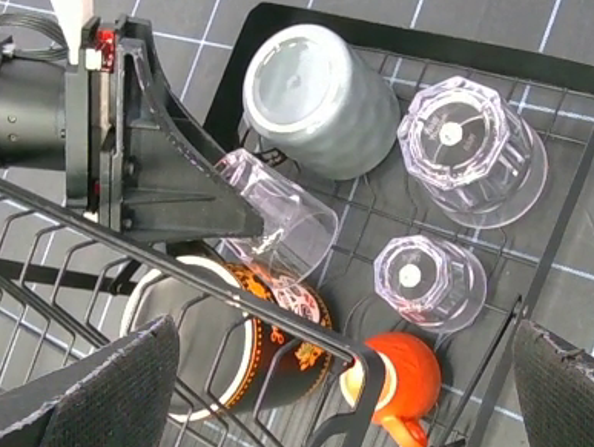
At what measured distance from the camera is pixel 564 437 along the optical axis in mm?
107

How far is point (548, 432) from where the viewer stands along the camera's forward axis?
115 millimetres

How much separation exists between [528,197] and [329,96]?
0.483 feet

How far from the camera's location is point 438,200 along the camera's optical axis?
0.386 m

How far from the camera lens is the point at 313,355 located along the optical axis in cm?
42.3

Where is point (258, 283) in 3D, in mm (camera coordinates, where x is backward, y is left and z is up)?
(-384, 24, -38)

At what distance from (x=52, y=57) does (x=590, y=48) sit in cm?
35.4

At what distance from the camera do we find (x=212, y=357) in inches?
14.36

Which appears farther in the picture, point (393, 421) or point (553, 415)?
point (393, 421)

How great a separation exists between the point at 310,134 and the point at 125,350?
289 millimetres

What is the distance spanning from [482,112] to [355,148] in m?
0.107

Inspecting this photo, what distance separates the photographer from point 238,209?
12.78 inches

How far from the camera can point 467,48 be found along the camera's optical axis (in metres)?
0.407

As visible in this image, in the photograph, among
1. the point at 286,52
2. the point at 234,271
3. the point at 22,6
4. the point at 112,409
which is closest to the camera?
the point at 112,409

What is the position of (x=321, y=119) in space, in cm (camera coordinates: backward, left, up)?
(-38.8, -1.6, 6.6)

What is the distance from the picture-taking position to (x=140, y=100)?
292mm

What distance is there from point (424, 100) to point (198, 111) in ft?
0.934

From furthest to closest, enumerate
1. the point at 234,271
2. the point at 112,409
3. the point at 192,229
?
the point at 234,271, the point at 192,229, the point at 112,409

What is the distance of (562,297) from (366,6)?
29.3 cm

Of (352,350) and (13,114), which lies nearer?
(352,350)

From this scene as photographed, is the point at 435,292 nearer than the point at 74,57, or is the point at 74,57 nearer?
the point at 74,57

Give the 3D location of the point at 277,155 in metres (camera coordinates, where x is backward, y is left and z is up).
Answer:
(-0.514, 0.016, 0.056)

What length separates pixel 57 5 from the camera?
281mm
